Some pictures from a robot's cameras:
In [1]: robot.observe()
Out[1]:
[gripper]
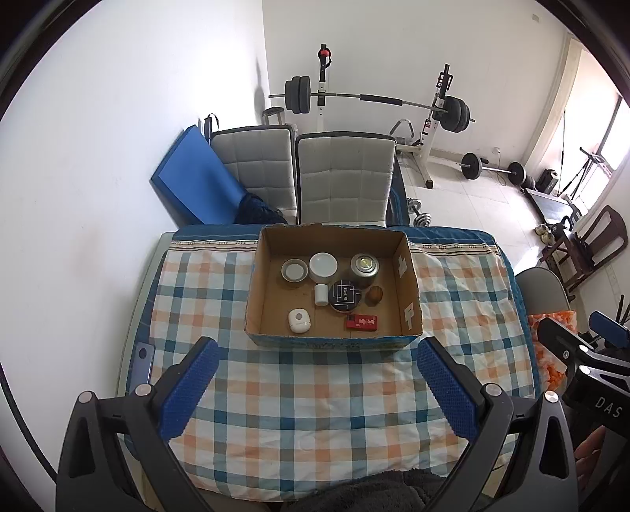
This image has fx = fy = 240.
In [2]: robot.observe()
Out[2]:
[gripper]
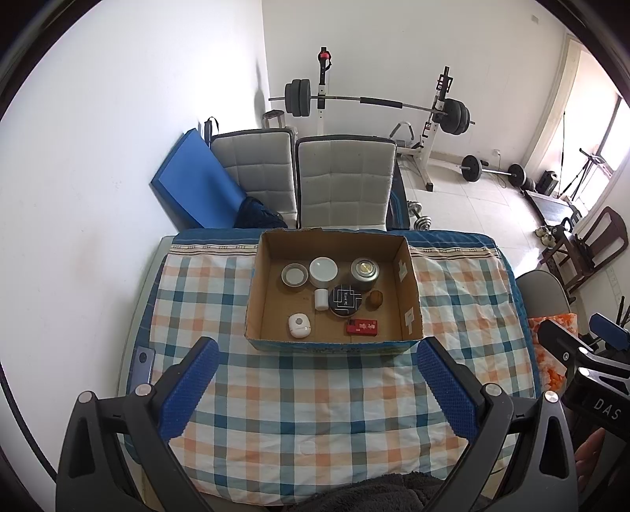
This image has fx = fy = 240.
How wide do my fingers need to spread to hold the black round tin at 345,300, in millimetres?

~72 mm

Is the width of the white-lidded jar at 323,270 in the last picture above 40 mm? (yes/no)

yes

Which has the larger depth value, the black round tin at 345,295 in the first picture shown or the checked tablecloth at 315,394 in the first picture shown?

the black round tin

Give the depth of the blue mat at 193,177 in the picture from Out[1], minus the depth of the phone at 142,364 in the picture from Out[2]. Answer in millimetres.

283 mm

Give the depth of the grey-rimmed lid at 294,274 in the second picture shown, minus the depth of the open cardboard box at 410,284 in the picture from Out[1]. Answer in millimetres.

75 mm

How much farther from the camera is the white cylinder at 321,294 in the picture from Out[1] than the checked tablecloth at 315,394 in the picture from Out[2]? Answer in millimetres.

93 mm

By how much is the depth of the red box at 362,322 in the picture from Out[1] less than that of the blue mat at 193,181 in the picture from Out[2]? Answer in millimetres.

234 mm

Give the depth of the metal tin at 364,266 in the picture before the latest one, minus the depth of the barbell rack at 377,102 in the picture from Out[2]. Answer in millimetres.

-908 mm

